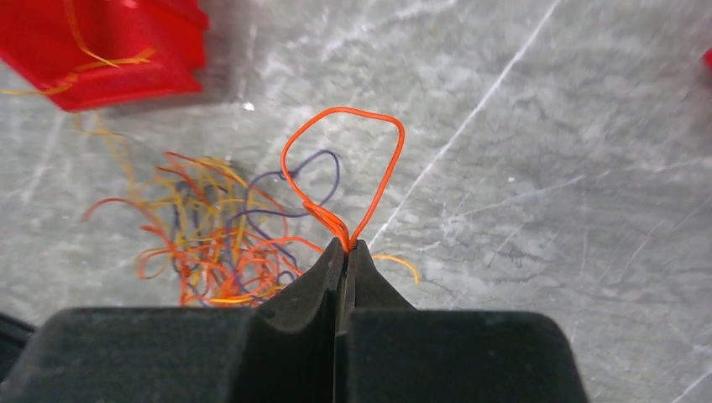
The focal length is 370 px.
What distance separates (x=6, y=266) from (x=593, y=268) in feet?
1.693

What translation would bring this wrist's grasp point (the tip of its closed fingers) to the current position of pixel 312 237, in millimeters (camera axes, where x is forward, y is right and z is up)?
(135, -33, -10)

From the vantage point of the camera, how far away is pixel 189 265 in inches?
12.15

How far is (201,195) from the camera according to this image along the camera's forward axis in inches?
11.81

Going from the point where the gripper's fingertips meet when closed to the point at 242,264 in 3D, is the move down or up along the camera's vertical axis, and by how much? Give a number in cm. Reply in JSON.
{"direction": "down", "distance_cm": 3.4}

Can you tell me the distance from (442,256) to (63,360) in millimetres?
252

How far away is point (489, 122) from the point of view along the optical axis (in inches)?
9.84

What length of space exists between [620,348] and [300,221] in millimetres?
246

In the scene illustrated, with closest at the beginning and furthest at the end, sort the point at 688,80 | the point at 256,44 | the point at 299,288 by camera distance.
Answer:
the point at 299,288 < the point at 688,80 < the point at 256,44

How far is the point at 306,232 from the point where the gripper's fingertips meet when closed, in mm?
142

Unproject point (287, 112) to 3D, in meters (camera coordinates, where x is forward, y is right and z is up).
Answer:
(0.278, -0.057, 0.066)

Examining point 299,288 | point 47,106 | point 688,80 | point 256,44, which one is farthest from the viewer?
point 47,106

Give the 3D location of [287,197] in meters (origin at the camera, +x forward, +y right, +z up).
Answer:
(0.285, -0.059, 0.002)

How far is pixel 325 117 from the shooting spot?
0.894 ft

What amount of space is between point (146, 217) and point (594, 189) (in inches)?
13.80

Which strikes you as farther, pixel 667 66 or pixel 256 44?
pixel 256 44

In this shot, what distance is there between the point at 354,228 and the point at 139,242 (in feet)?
0.640

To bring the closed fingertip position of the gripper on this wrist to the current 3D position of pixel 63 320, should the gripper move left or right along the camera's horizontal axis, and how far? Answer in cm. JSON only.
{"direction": "left", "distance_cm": 2.1}

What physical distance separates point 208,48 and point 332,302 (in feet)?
0.893

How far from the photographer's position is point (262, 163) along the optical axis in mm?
286

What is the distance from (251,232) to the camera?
295 mm

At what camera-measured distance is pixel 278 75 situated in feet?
0.906

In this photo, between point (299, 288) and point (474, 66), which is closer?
point (299, 288)

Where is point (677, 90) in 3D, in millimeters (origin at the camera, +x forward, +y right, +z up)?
(226, 198, 69)

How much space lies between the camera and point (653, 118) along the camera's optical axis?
0.755ft

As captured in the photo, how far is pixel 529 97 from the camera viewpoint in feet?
0.798

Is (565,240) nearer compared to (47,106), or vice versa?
(565,240)
